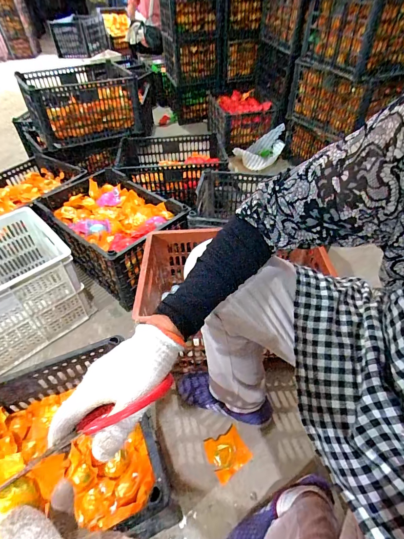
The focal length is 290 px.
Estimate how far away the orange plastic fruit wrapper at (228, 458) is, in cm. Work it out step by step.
Opposite edges: (207, 438), (230, 479)
Physical size ~ 10.4 cm
Size in the image = sqrt((230 - 207)**2 + (479 - 438)**2) = 47 px
Distance from the camera = focal length * physical size / size in the image = 290 * 10.4 / 47 = 64.2 cm
